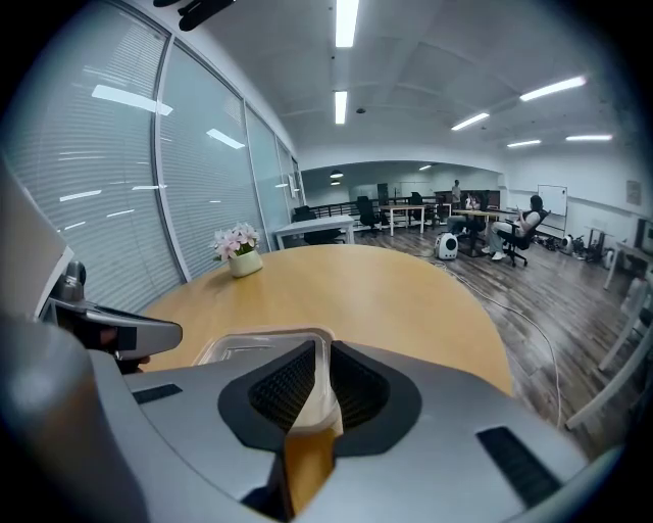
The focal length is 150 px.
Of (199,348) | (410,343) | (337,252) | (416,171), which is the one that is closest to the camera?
(410,343)

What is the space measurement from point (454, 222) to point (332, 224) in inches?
112.05

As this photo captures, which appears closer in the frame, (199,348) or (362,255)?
(199,348)

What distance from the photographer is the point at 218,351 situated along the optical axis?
159 millimetres

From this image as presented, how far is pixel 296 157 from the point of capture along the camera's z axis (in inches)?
139.01

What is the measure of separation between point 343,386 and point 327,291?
0.288 meters

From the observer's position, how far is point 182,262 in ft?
2.044

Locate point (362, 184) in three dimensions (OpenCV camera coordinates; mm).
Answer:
(1238, -2510, 4327)

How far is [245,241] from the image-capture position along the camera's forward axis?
512mm

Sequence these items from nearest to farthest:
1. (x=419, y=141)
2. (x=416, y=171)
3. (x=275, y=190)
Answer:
1. (x=275, y=190)
2. (x=419, y=141)
3. (x=416, y=171)

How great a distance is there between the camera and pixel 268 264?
65.7 cm

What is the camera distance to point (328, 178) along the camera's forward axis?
14.271 feet

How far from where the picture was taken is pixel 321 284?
41.4cm

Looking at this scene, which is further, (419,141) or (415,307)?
(419,141)

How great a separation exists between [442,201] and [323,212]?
3.898 m

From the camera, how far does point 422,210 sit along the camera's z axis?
3503 mm

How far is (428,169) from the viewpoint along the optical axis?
3877 millimetres

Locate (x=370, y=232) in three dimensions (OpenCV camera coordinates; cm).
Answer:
(142.2, -99.2, 435.0)

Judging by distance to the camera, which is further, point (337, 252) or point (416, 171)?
point (416, 171)

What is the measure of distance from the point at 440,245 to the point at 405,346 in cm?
251.1

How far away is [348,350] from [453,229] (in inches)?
154.86

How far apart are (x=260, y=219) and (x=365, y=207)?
10.176ft

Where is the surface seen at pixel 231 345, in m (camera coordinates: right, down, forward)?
(-0.117, 0.102, 0.169)
